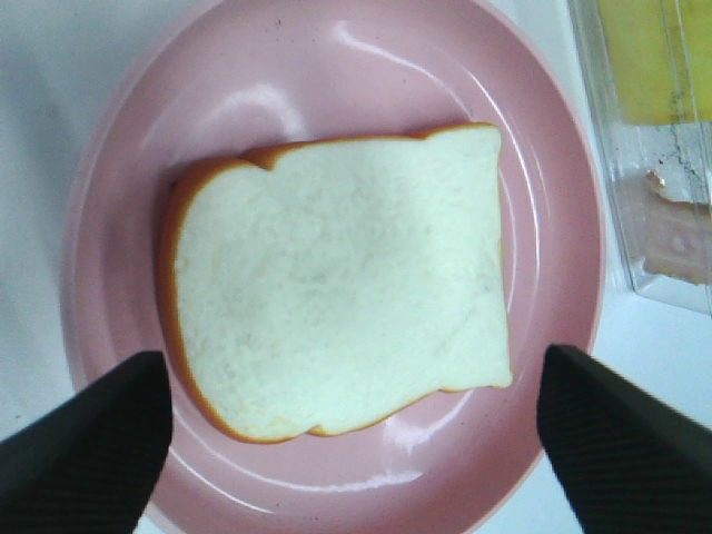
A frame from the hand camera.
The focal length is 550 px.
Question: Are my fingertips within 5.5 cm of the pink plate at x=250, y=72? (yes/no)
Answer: No.

